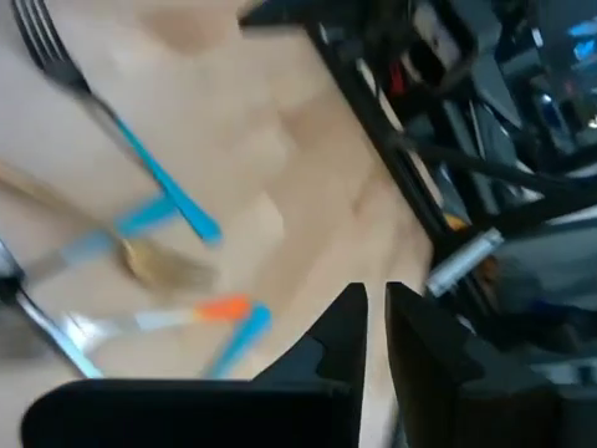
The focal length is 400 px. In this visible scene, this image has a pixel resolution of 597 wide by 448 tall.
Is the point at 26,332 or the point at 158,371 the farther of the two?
the point at 158,371

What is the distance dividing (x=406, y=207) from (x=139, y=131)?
465mm

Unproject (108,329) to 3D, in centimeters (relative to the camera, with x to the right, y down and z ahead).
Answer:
(-11.1, 6.2, 24.7)

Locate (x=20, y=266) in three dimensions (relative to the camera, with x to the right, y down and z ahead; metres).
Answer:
(-0.146, 0.023, 0.226)

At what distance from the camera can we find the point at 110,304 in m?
0.25

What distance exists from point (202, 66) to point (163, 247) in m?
0.20

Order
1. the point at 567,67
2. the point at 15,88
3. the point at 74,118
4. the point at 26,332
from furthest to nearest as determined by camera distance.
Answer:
the point at 567,67, the point at 74,118, the point at 15,88, the point at 26,332

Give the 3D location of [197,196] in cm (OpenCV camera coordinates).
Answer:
(-8.1, -2.3, 33.6)

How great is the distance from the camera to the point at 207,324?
29.8 cm

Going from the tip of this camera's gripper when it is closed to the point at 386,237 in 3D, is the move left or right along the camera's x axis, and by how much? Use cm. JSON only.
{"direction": "right", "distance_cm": 10.6}

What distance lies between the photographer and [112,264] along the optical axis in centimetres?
26.3

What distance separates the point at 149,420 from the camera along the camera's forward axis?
0.120 ft

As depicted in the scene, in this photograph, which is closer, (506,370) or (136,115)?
(506,370)

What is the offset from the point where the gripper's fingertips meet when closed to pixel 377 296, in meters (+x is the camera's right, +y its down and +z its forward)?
(0.078, 0.070, 0.386)

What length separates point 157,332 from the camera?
268mm

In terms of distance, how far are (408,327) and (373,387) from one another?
0.38 metres

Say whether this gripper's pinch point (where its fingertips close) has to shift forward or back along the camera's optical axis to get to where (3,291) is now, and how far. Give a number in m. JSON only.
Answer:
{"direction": "forward", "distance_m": 0.100}

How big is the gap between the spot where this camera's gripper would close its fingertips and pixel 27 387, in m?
0.19

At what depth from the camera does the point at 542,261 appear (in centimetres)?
123.6

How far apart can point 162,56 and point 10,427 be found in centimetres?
29.2

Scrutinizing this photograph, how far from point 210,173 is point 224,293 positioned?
0.10 metres

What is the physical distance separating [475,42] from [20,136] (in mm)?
257

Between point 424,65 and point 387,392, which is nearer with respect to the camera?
point 424,65

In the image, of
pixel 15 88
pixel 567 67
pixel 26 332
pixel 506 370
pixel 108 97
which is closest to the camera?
pixel 506 370

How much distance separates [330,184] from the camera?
1.651ft

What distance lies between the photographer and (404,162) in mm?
677

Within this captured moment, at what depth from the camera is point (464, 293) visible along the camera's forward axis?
720 mm
